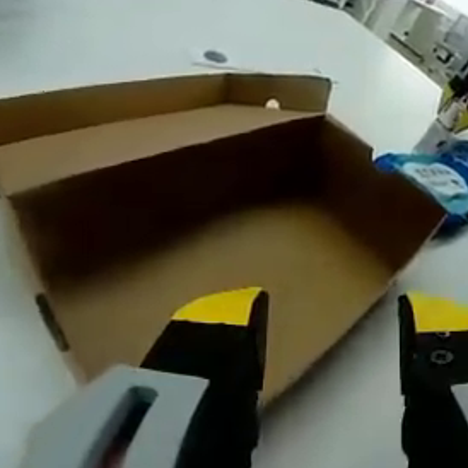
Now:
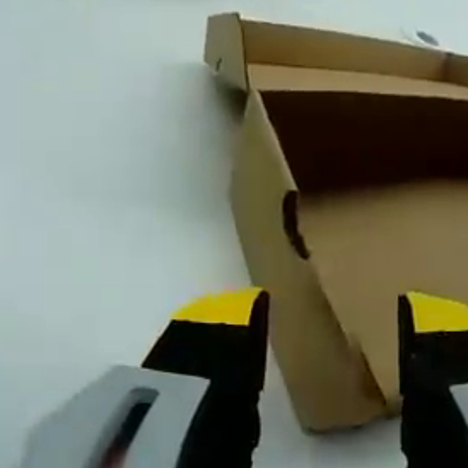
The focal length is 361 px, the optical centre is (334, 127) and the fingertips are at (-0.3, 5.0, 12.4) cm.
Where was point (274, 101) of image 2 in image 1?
[24, 201]
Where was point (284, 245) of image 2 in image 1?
[51, 338]
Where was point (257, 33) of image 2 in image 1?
[12, 113]
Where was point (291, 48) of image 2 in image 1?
[52, 118]
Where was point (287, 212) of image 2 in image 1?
[44, 311]
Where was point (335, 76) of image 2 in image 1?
[102, 133]
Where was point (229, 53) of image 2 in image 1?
out of view
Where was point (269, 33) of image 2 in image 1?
[26, 108]
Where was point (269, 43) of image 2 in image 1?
[26, 121]
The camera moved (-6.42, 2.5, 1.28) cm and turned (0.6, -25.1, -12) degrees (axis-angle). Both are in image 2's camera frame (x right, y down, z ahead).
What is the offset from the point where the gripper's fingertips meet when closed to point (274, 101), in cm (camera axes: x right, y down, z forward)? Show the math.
Match in image 1: (24, 201)
Lens distortion: large, but it mostly cancels out here
With the camera's turn undone = (24, 201) rotated by (-0.6, 25.1, 12) degrees = (226, 151)
Shift in y = 151 - 101 = 50 px
Pixels from centre = 151 - 127 = 24 px
Depth = (focal length * move down - pixels from centre * move ahead) / shift = (361 * 2.5 - 24 * 1.28) / 50 = (902.5 - 30.72) / 50 = 871.78 / 50 = 17.4 cm
Right of the camera = (x - centre x) * depth / focal length = (274 - 334) * 17.4 / 361 = -2.9 cm
Down from the camera = (y - centre y) * depth / focal length = (101 - 127) * 17.4 / 361 = -1.3 cm
Offset = (right, down, depth) - fingertips = (-2.9, -1.3, 17.4) - (-0.3, 5.0, 12.4) = (-2.6, -6.3, 5.0) cm
If I closed now, would that point be between the fingertips? no
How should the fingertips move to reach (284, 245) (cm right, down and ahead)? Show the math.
Match in image 1: (51, 338)
Lens distortion: too large to triangulate
Depth by eye: about 13.6 cm
Right of the camera: about -2.0 cm
Down from the camera: about 4.7 cm
Offset = (right, down, depth) - fingertips = (-2.0, 4.7, 13.6) - (-0.3, 5.0, 12.4) = (-1.7, -0.3, 1.2) cm
If I closed now, would that point be between the fingertips? maybe
